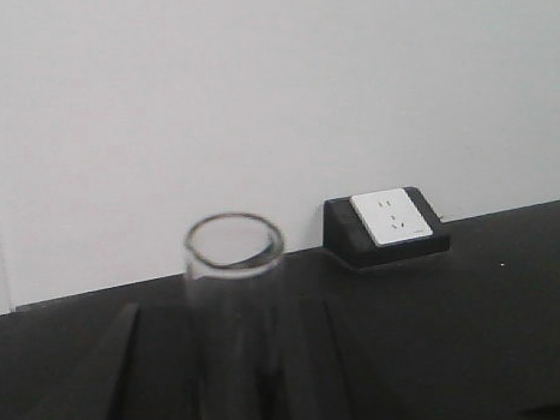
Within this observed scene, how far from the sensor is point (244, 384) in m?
0.102

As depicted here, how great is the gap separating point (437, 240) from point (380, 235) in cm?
8.0

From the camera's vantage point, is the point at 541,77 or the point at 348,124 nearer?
the point at 348,124

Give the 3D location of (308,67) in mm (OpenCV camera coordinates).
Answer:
(36, -182, 760)

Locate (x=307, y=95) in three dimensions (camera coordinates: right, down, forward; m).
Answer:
(0.035, -0.149, 0.771)

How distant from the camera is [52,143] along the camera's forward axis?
25.53 inches

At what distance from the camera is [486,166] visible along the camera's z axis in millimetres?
940

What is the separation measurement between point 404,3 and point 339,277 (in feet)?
1.208

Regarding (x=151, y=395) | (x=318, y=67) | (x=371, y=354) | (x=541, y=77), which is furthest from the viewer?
(x=541, y=77)

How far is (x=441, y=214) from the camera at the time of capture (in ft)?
3.059

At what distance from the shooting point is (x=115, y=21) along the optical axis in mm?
639

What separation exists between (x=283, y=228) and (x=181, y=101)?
232mm

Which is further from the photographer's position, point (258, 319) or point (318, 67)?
point (318, 67)

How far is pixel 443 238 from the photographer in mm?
822

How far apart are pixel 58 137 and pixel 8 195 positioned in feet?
0.278

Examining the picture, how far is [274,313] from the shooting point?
10.3cm

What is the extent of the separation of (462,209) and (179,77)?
49.9 cm

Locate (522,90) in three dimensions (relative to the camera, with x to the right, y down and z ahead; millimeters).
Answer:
(360, -179, 923)

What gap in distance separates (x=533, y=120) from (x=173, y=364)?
959mm

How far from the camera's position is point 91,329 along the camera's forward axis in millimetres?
633

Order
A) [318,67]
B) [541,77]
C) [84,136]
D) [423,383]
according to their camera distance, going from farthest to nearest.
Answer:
[541,77]
[318,67]
[84,136]
[423,383]

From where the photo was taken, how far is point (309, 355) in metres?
0.098

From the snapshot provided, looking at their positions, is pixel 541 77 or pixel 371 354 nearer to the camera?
pixel 371 354
